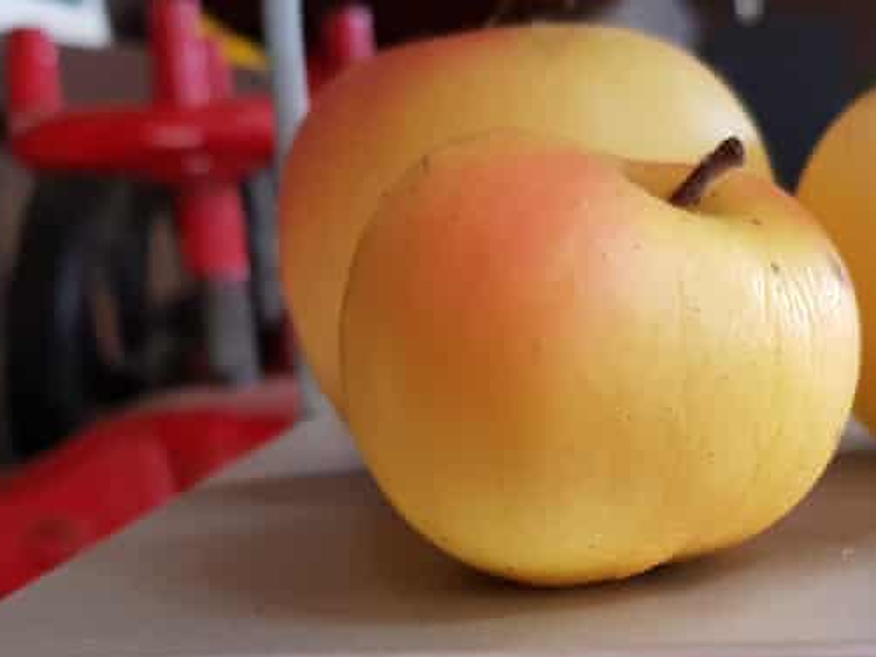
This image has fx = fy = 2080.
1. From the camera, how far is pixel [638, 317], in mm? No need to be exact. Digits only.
313
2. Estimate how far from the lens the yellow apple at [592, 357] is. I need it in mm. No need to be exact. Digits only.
313
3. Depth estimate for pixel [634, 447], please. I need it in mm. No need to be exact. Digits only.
315
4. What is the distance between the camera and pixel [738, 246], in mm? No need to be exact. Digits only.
317
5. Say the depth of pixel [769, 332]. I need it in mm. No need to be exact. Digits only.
317
